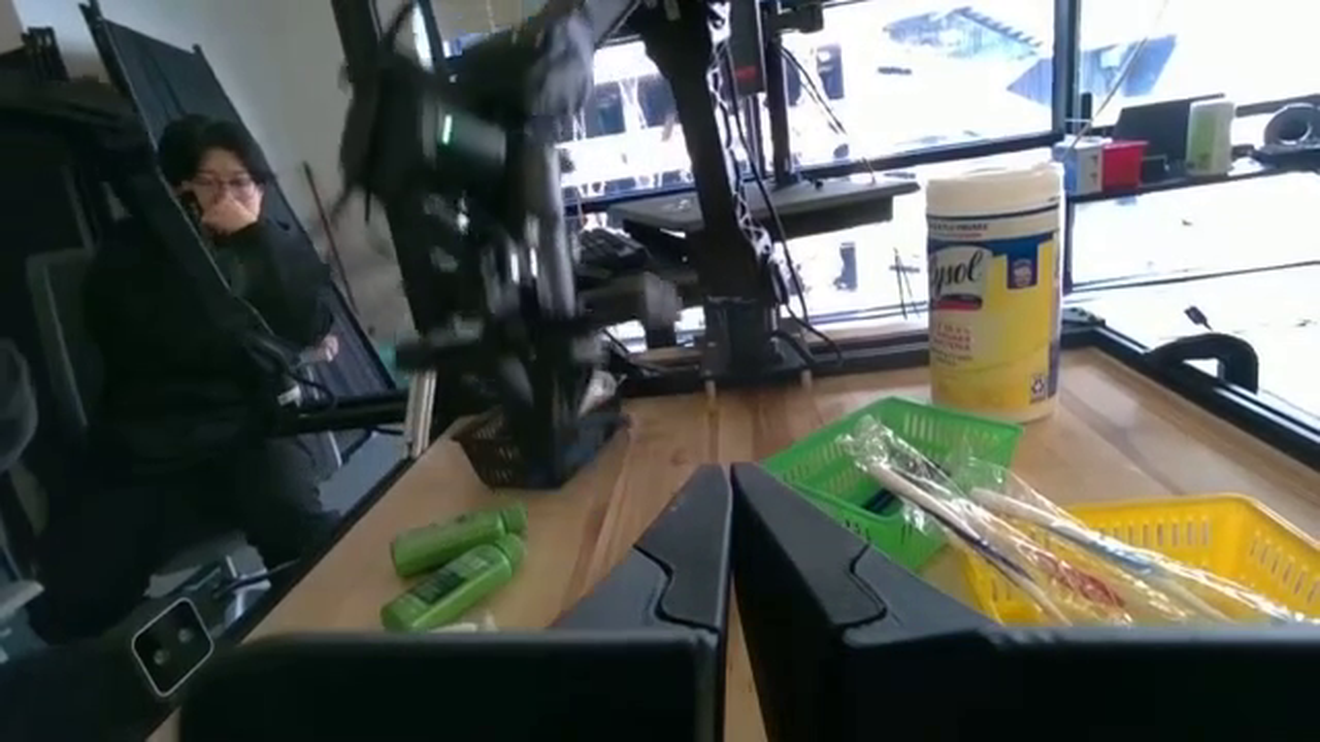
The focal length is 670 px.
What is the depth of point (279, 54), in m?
3.12
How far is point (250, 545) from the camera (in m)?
1.45
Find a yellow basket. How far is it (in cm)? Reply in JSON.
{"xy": [1217, 532], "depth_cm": 33.4}
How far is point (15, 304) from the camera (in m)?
1.43
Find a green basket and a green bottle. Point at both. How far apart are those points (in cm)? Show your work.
Green basket: pixel (813, 466), depth ≈ 47.5 cm
Green bottle: pixel (427, 545), depth ≈ 48.4 cm
Difference in the image plane ≈ 28.3 cm
Depth difference = 48.4 - 47.5 = 0.9 cm
Total distance = √(difference in the image plane² + depth difference²) = √(28.3² + 0.9²) = 28.3 cm
